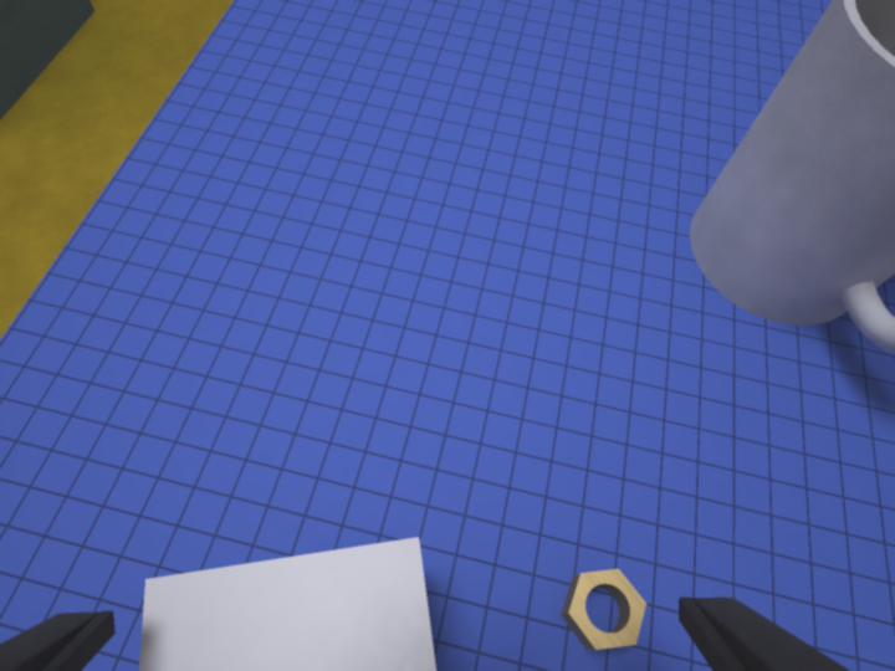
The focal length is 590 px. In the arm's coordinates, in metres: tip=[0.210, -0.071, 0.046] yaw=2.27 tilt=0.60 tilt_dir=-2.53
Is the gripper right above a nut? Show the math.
Nut: at (625, 607)
Where the gripper would land if lowered vertically: (398, 619)
Offset right in the picture ≈ 0.063 m
Offset up in the picture ≈ 0.005 m
Picture right, in the arm's axes = (cos(yaw), sin(yaw)) = (cos(2.27), sin(2.27)) = (-0.644, 0.765)
Picture up, in the arm's axes = (-sin(yaw), cos(yaw)) = (-0.765, -0.644)
Move = offset right · picture right + offset up · picture up = 0.063 · (-0.644, 0.765) + 0.005 · (-0.765, -0.644) = (-0.044, 0.045) m
Target = tip + move = (0.210, -0.071) + (-0.044, 0.045) = (0.166, -0.026) m
Length of the move = √((-0.044)² + 0.045²) = 0.063 m
Lined up (within 0.02 m)? 0.063 ≥ 0.02, so no
